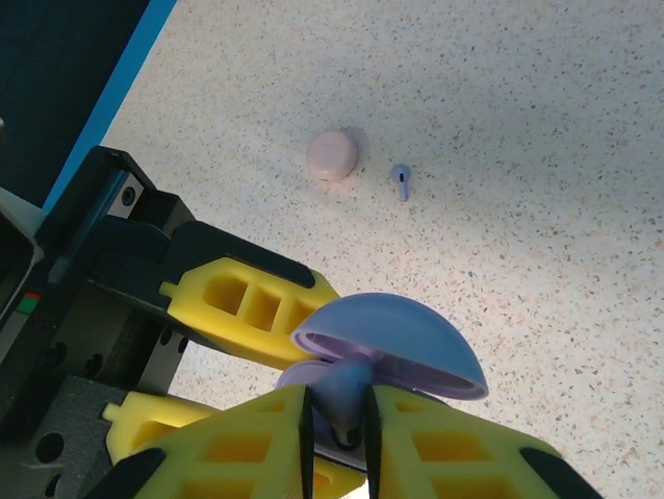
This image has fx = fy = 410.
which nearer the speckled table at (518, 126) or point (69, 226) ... Point (69, 226)
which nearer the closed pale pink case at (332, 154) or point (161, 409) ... Point (161, 409)
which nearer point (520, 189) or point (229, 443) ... Point (229, 443)
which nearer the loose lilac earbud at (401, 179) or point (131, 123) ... The loose lilac earbud at (401, 179)
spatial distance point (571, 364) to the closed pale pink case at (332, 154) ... 25 cm
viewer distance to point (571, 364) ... 27 cm
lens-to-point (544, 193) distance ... 31 cm
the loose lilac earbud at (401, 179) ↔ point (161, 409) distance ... 28 cm
